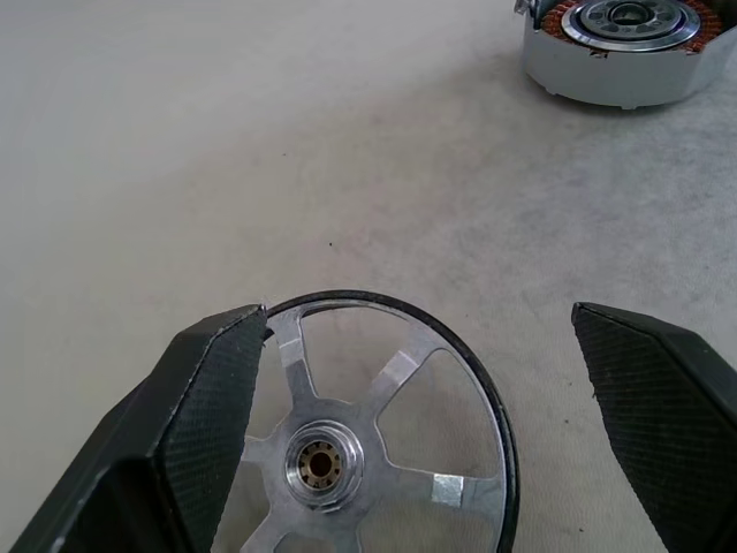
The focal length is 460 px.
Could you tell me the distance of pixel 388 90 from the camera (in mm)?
217

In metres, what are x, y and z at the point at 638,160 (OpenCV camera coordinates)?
(0.100, -0.044, 0.166)

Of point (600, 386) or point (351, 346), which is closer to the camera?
point (600, 386)

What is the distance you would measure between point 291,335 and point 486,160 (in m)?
0.114

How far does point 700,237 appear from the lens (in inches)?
5.57

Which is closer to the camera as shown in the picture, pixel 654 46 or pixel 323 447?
pixel 323 447

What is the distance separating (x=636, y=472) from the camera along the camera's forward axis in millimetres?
77

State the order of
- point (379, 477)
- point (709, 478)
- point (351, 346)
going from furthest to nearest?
point (351, 346), point (379, 477), point (709, 478)

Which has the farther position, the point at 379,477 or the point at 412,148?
the point at 412,148

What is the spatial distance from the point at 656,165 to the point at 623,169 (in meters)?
0.012

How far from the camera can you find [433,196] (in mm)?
168

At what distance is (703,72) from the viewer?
0.170 metres

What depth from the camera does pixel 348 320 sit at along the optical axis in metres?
0.139

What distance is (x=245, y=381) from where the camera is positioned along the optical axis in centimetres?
8.9

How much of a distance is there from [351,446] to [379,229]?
0.088 m

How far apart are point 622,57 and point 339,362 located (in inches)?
6.02

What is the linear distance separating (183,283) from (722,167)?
0.196m

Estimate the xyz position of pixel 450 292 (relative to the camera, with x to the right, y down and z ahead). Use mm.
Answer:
(25, 4, 141)

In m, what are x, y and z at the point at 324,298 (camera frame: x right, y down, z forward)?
(-0.011, 0.005, 0.103)

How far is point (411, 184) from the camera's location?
0.173 m

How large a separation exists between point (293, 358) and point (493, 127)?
0.455 ft

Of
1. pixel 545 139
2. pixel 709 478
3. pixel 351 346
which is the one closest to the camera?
pixel 709 478

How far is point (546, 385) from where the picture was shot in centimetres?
11.9
